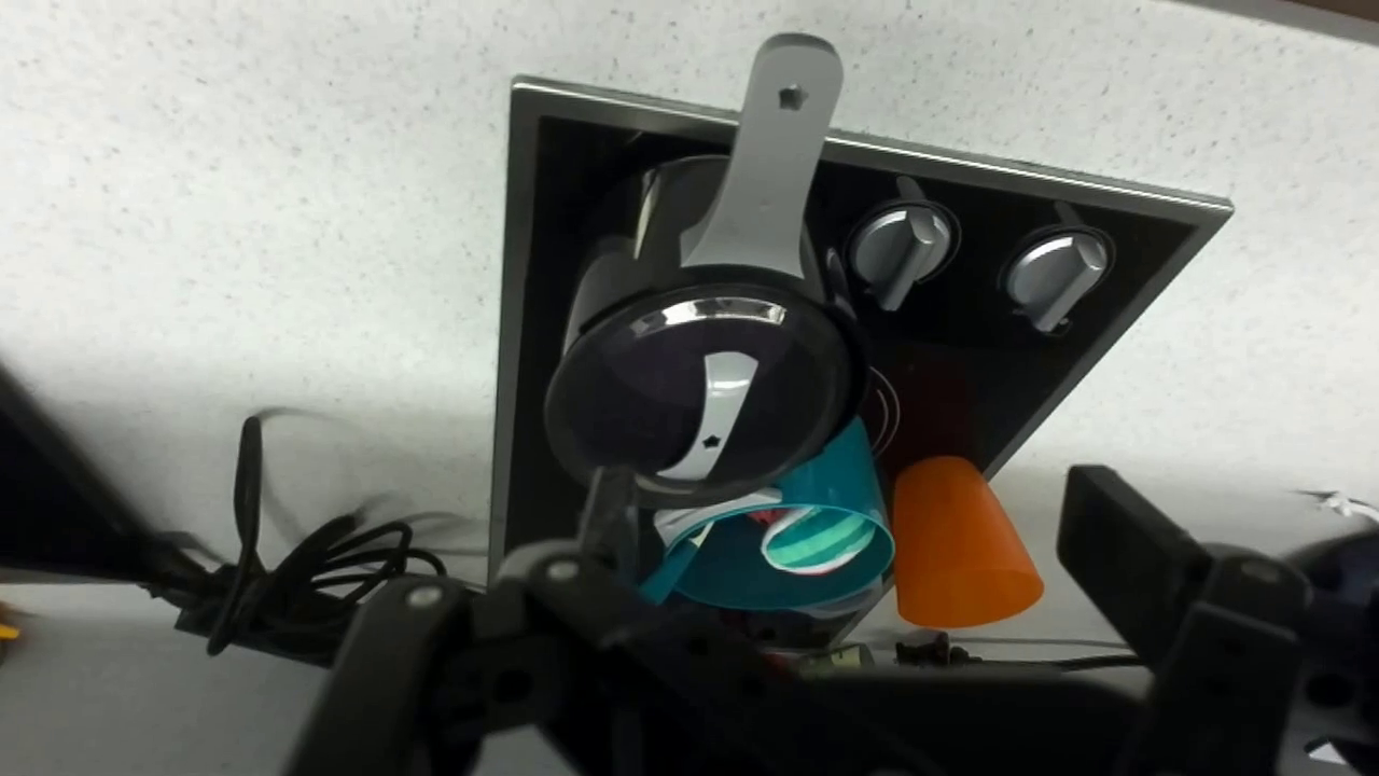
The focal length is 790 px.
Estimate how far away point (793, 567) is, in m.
0.344
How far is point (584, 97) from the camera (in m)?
0.285
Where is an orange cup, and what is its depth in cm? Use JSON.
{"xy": [958, 551], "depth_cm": 41.5}
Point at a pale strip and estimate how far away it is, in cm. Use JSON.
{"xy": [723, 404], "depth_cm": 27.0}
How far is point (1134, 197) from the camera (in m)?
0.326
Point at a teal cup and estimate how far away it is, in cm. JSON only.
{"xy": [835, 469], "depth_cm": 36.3}
